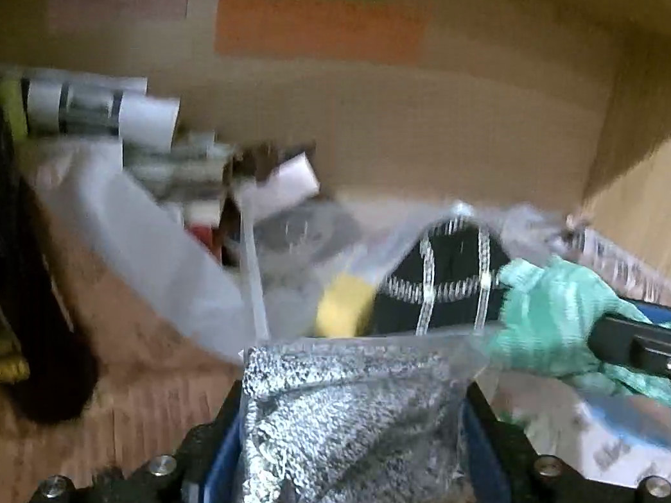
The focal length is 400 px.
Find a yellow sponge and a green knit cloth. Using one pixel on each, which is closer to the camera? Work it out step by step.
Yellow sponge: pixel (343, 310), depth: about 26.2 cm
Green knit cloth: pixel (554, 304), depth: about 14.6 cm
Comparison: 14.6 < 26.2
Answer: green knit cloth
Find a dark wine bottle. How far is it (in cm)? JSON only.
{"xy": [22, 353], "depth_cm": 16.5}
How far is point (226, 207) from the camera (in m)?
0.32
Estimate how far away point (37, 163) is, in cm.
17.1
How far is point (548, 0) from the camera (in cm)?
33.8
